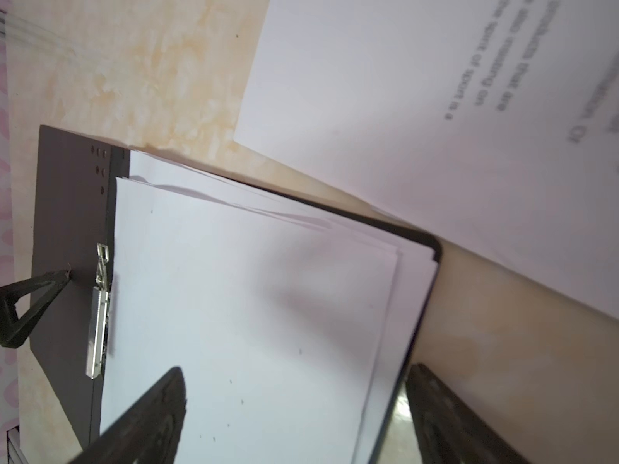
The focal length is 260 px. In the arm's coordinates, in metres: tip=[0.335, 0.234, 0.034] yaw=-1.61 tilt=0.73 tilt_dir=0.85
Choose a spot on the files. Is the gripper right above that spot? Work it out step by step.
Files: at (249, 300)
Spot straight below the gripper: (326, 352)
Offset right in the image ≈ -0.045 m
Offset up in the image ≈ 0.015 m
Image right, in the arm's axes = (cos(yaw), sin(yaw)) = (cos(-1.61), sin(-1.61)) = (-0.039, -0.999)
Image up, in the arm's axes = (-sin(yaw), cos(yaw)) = (0.999, -0.039)
Move = offset right × image right + offset up × image up = -0.045 × (-0.039, -0.999) + 0.015 × (0.999, -0.039) = (0.017, 0.044) m
Goal = tip + move = (0.335, 0.234) + (0.017, 0.044) = (0.352, 0.278) m
Length of the move = √(0.017² + 0.044²) = 0.047 m
Lined up (within 0.02 m)? 0.047 ≥ 0.02, so no
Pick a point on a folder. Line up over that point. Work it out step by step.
Folder: at (67, 225)
Spot straight below the gripper: (326, 352)
Offset right in the image ≈ -0.320 m
Offset up in the image ≈ 0.052 m
Image right, in the arm's axes = (cos(yaw), sin(yaw)) = (cos(-1.61), sin(-1.61)) = (-0.039, -0.999)
Image up, in the arm's axes = (-sin(yaw), cos(yaw)) = (0.999, -0.039)
Move = offset right × image right + offset up × image up = -0.320 × (-0.039, -0.999) + 0.052 × (0.999, -0.039) = (0.064, 0.318) m
Goal = tip + move = (0.335, 0.234) + (0.064, 0.318) = (0.399, 0.552) m
Length of the move = √(0.064² + 0.318²) = 0.324 m
Lined up already (within 0.02 m)? 0.324 ≥ 0.02, so no
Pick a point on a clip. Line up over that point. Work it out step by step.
Clip: at (100, 314)
Spot straight below the gripper: (326, 352)
Offset right in the image ≈ -0.209 m
Offset up in the image ≈ -0.018 m (measured parallel to the ground, though from here the point appears above the landing spot)
Image right, in the arm's axes = (cos(yaw), sin(yaw)) = (cos(-1.61), sin(-1.61)) = (-0.039, -0.999)
Image up, in the arm's axes = (-sin(yaw), cos(yaw)) = (0.999, -0.039)
Move = offset right × image right + offset up × image up = -0.209 × (-0.039, -0.999) + (-0.018) × (0.999, -0.039) = (-0.010, 0.209) m
Goal = tip + move = (0.335, 0.234) + (-0.010, 0.209) = (0.325, 0.443) m
Length of the move = √((-0.010)² + 0.209²) = 0.209 m
Lined up already (within 0.02 m)? 0.209 ≥ 0.02, so no
